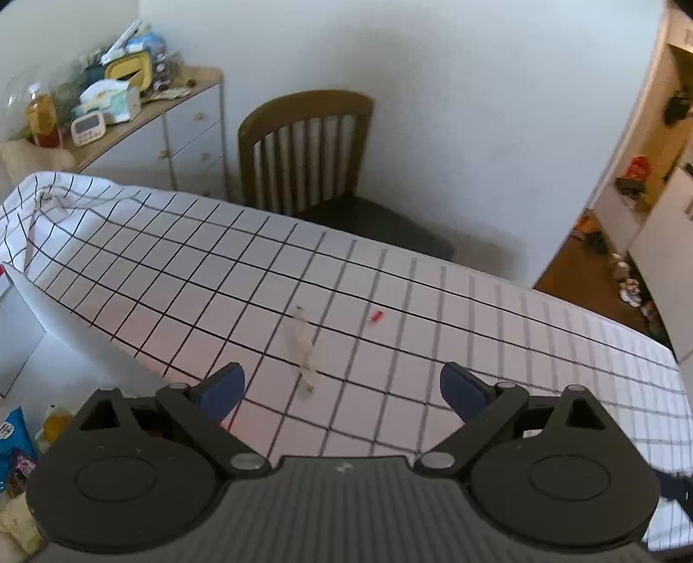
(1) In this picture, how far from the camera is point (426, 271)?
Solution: 37.9 centimeters, roughly.
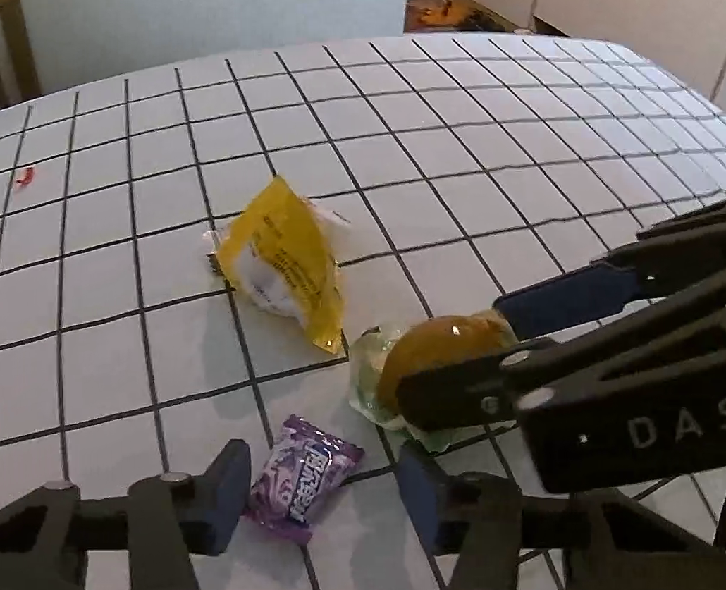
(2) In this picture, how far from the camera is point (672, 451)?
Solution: 7.7 centimeters, roughly.
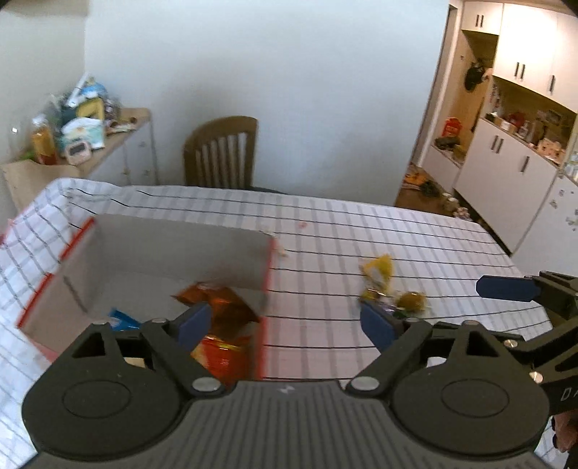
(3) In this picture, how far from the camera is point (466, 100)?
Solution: 226.7 centimeters, roughly.
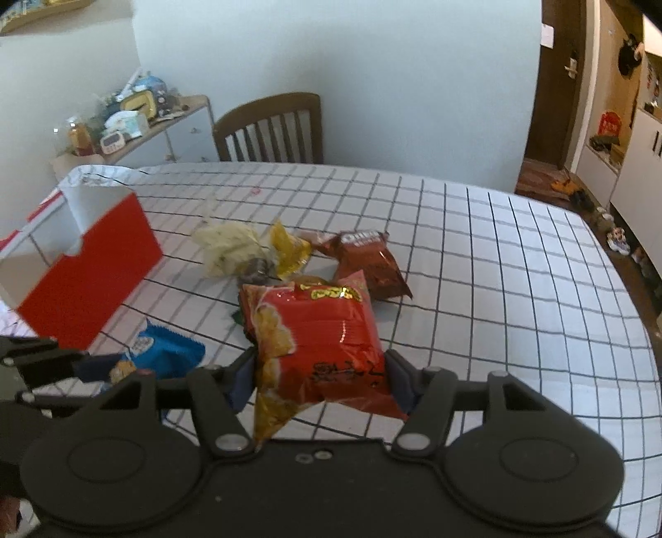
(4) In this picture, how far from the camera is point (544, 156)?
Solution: 212.7 centimeters, roughly.
